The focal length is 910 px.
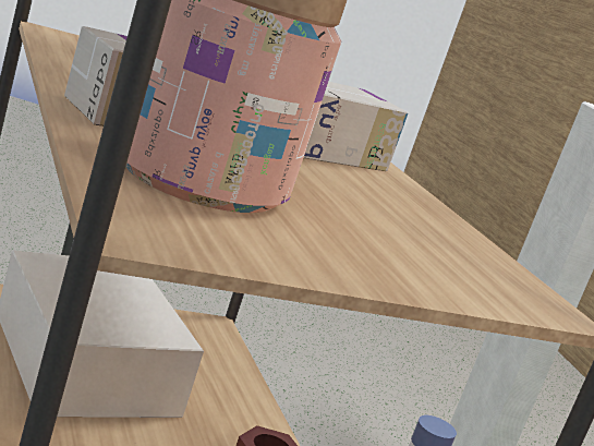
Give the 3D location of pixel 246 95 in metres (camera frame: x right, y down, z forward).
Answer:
(-0.020, -0.051, 0.361)

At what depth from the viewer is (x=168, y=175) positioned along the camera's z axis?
37.2cm

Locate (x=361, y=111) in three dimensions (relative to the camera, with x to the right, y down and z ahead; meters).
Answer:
(0.037, -0.064, 0.528)

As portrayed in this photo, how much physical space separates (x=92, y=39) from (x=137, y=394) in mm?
247

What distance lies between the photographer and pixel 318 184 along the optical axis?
47.6 cm

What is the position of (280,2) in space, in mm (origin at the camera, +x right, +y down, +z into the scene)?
(-6, -86, 355)

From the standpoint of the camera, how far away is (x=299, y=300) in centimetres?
32.9

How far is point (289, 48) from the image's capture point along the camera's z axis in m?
0.360

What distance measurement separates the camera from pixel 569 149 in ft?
6.719

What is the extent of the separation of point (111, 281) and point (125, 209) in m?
0.327

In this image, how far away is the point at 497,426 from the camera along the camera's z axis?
2.009m

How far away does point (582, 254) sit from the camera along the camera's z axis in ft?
6.199

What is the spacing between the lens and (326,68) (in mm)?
381

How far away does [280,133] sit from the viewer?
375 millimetres
